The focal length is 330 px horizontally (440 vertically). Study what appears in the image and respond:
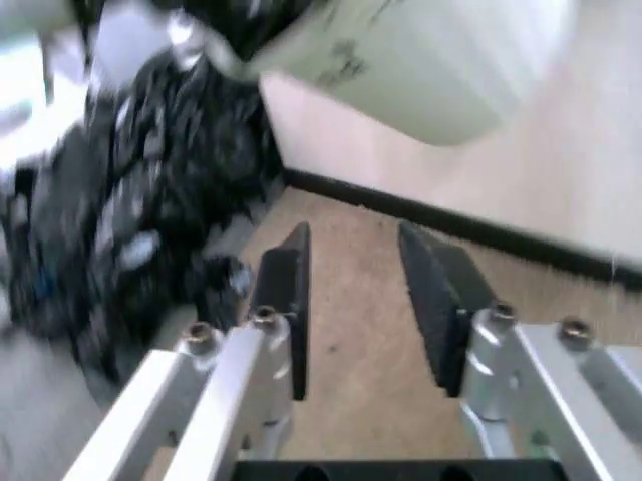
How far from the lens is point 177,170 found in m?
0.846

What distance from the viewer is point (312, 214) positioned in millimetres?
916

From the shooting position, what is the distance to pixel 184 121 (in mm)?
856

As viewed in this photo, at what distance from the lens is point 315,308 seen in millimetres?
735

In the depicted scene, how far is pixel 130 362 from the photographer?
30.35 inches

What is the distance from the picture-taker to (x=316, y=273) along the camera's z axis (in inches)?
31.16

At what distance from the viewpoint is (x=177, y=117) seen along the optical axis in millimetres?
856
